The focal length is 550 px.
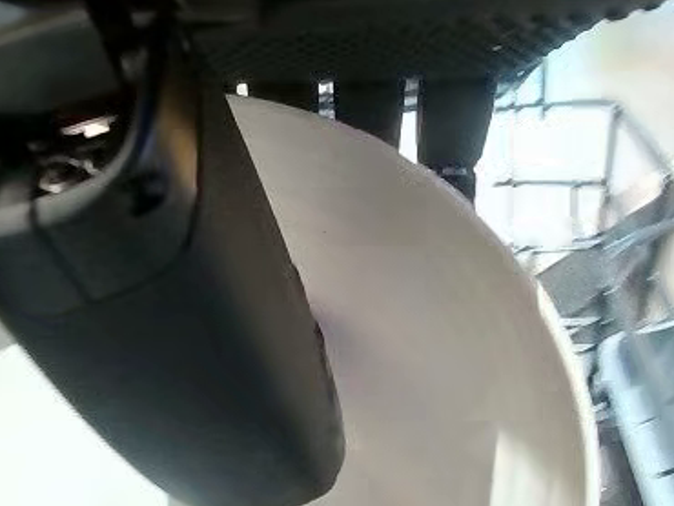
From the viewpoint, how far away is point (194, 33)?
59 millimetres

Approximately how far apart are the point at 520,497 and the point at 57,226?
91mm

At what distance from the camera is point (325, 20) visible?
62 millimetres

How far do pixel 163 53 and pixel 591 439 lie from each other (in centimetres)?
8.6

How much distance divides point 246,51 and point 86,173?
1.24 inches

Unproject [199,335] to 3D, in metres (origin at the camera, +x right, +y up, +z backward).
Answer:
(-0.015, -0.009, -0.060)

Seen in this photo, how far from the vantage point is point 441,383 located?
0.108m

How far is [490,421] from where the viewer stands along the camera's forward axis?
0.104m

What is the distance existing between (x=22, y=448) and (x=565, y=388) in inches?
5.26

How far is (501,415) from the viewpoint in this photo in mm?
102

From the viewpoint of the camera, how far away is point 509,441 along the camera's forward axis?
0.102 metres

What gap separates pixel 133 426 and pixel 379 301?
5.5cm

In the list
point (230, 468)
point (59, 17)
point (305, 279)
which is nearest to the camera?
point (59, 17)

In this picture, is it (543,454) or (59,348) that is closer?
(59,348)

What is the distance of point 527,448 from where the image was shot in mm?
99

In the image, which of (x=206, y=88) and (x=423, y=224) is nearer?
(x=206, y=88)

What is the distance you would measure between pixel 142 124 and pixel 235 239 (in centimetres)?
1.6

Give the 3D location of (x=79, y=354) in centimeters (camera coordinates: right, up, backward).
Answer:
(-2.8, -1.1, -5.9)

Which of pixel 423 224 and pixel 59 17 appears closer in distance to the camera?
pixel 59 17

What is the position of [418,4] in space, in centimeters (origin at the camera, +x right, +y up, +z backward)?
(0.9, 2.6, -6.2)

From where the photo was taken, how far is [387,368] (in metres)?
0.113

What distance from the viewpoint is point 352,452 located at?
0.122m

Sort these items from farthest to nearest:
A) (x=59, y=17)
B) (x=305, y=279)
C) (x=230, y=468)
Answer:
(x=305, y=279) > (x=230, y=468) > (x=59, y=17)
